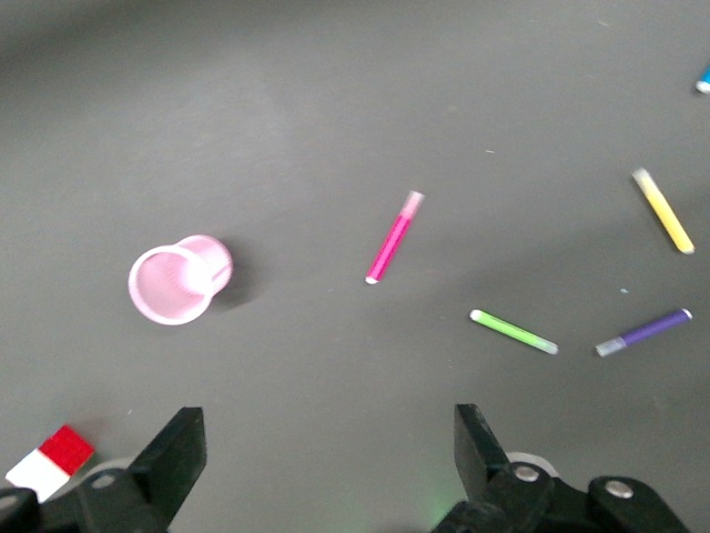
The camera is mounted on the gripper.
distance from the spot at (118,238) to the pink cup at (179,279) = 9.6 cm
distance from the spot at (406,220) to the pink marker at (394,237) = 2.7 cm
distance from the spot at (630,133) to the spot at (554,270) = 19.8 cm
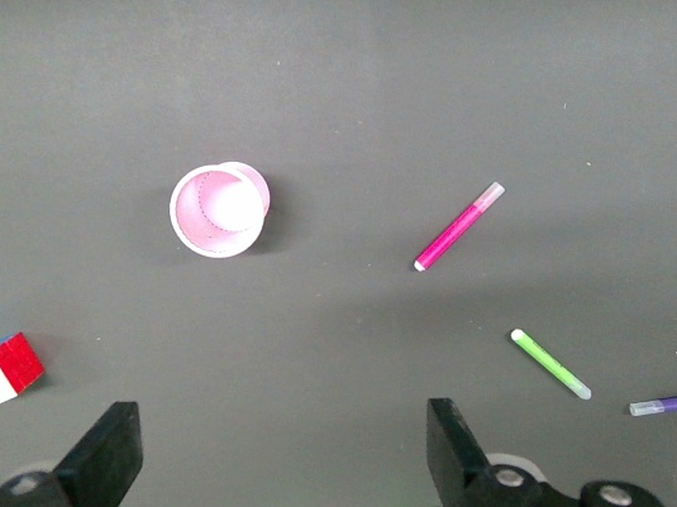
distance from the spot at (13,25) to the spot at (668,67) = 71.5 cm
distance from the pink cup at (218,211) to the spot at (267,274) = 9.5 cm
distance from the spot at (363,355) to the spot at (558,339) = 24.3 cm
